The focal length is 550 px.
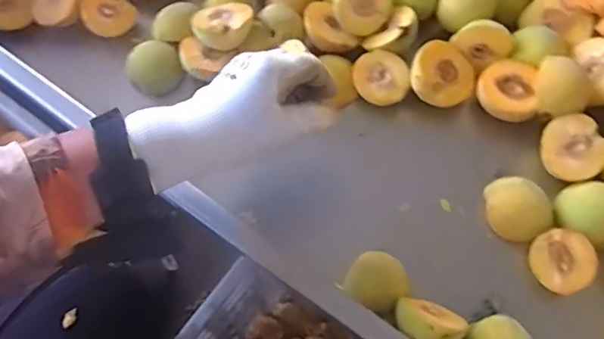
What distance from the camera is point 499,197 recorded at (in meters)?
0.509

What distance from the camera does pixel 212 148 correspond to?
395mm

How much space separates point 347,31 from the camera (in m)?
0.577

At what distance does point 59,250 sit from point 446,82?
0.381m

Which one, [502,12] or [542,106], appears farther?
[502,12]

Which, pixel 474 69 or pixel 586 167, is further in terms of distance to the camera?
pixel 474 69

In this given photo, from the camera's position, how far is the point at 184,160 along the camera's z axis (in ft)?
1.278

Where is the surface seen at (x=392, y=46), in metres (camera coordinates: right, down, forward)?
(0.093, -0.126, 0.563)

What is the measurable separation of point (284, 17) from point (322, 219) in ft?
0.744

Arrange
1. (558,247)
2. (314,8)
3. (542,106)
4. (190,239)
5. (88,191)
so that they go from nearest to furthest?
(88,191) → (558,247) → (542,106) → (314,8) → (190,239)

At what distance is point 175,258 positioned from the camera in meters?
0.906

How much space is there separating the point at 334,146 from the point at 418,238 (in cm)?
14.1

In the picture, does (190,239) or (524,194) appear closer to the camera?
(524,194)

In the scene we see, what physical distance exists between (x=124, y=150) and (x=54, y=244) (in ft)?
0.265

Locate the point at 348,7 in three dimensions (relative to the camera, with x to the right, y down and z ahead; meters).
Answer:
(0.048, -0.165, 0.563)

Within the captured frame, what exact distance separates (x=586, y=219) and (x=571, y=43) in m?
0.194

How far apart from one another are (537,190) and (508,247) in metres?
0.067

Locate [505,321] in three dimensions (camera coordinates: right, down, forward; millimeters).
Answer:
(167, 125, 452)

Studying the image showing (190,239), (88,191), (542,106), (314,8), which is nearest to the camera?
(88,191)

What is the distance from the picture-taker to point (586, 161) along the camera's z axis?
508mm

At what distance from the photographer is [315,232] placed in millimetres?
630

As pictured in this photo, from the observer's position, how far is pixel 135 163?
0.375m

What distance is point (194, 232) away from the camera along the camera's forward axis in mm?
891
